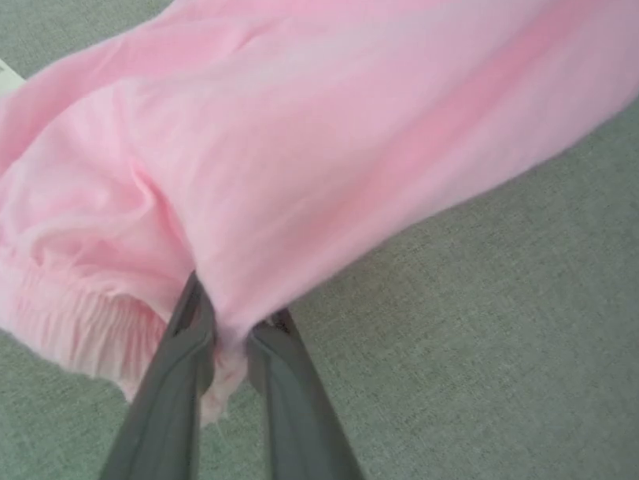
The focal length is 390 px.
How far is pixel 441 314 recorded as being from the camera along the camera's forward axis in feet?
0.532

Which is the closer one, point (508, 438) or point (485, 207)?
point (508, 438)

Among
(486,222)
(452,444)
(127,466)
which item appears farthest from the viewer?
(486,222)

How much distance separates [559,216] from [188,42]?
0.578 feet

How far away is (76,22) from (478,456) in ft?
0.855

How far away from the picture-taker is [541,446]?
6.39 inches

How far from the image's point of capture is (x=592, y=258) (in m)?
0.191

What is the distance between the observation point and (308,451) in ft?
0.194

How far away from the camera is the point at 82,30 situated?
0.170 m

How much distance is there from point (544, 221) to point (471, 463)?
0.105 m

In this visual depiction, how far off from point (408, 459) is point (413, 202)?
0.299ft

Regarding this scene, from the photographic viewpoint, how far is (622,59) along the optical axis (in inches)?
5.89

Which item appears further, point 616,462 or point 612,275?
point 612,275

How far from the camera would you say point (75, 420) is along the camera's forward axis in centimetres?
11.6

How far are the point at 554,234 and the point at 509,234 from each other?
23 millimetres

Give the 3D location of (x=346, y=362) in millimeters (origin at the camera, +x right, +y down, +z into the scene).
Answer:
(9, 44, 147)

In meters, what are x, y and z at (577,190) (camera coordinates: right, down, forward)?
(0.119, -0.024, 0.200)

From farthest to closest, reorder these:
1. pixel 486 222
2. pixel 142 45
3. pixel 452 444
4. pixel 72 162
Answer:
1. pixel 486 222
2. pixel 452 444
3. pixel 142 45
4. pixel 72 162

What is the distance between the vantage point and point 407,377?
0.500 feet

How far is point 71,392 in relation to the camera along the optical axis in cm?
11.7

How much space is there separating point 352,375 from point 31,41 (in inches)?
8.34

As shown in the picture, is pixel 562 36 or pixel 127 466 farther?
pixel 562 36

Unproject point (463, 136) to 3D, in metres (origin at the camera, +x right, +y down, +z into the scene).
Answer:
(0.044, -0.032, 0.127)
